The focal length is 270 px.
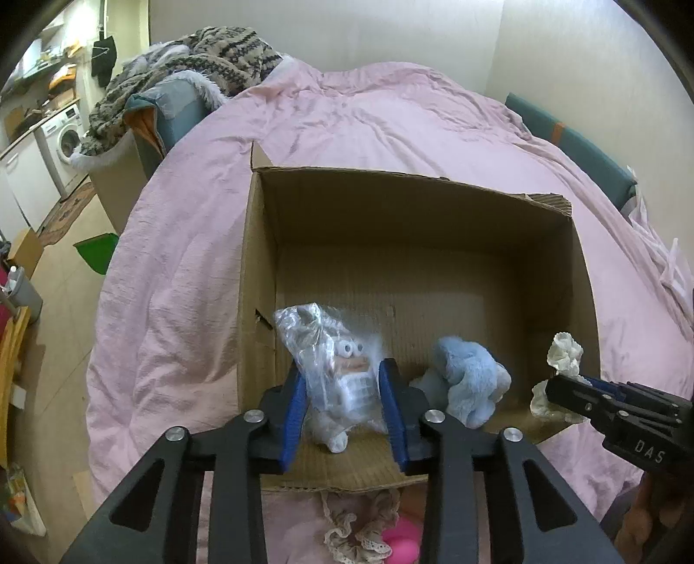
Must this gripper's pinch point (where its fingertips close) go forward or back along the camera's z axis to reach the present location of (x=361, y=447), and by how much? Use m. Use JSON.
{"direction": "forward", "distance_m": 0.042}

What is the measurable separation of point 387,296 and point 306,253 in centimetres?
8.4

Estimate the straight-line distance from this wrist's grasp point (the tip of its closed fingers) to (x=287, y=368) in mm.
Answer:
99

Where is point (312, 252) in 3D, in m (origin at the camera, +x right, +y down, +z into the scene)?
(-0.029, -0.040, 0.246)

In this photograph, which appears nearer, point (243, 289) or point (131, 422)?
point (243, 289)

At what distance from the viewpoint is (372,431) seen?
0.202 m

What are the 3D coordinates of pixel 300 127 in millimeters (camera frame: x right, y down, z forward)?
(-101, -389, 529)

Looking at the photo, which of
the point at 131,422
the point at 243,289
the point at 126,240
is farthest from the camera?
the point at 126,240

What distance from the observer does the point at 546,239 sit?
218 millimetres

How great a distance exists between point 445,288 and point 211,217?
0.995ft

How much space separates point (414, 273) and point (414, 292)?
2.0cm

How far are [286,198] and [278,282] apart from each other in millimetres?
85

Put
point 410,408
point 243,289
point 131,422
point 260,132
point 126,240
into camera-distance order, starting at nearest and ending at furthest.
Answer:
point 410,408, point 243,289, point 131,422, point 126,240, point 260,132

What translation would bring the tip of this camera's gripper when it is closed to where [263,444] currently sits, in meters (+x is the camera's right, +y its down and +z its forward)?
(-0.023, 0.009, -0.063)

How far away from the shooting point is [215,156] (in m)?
0.366

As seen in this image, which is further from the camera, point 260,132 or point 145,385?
point 260,132

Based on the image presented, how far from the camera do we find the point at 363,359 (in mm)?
116

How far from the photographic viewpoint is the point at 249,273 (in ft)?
0.448

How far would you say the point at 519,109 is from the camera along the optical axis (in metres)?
0.944

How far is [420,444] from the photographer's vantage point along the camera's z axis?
0.067 meters

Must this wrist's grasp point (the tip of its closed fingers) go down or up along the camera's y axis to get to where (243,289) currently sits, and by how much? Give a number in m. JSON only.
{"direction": "up", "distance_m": 0.038}

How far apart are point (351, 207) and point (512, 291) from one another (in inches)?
8.33

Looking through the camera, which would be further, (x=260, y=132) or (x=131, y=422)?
(x=260, y=132)

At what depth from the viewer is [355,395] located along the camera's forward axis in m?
0.107

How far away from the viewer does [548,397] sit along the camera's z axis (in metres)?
0.134

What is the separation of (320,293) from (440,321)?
11.6cm

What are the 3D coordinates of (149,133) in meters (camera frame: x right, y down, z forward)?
(-0.320, -0.267, 0.292)
